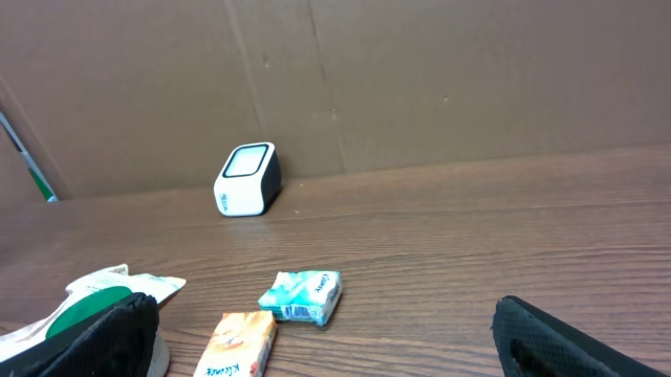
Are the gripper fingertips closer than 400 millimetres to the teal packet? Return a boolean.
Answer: true
